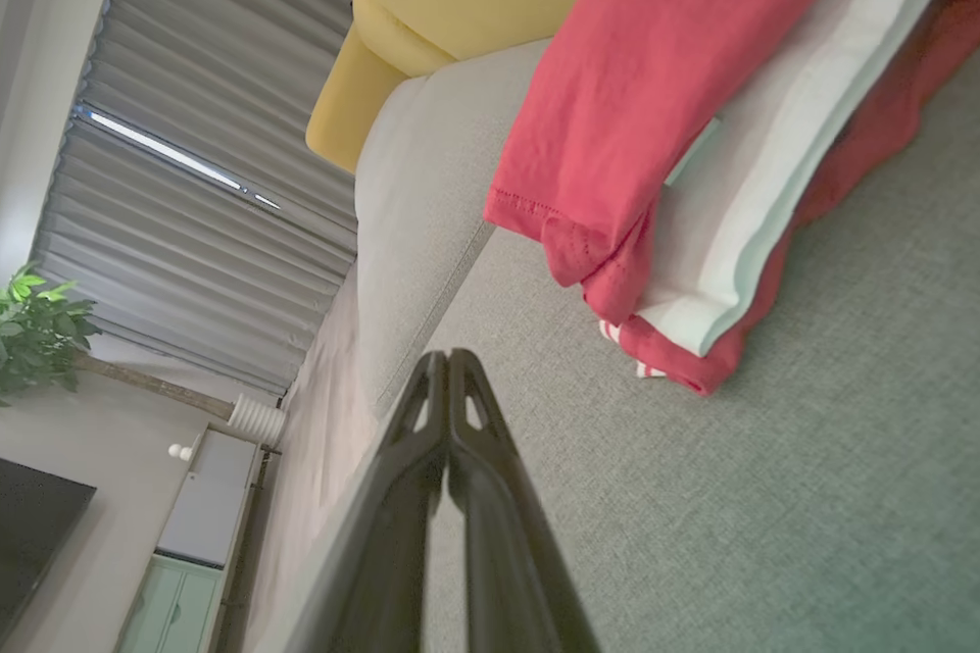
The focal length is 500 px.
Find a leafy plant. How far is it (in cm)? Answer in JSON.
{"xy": [27, 330], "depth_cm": 274.9}
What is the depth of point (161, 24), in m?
3.030
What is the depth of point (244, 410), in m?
3.361
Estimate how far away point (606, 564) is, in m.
0.169
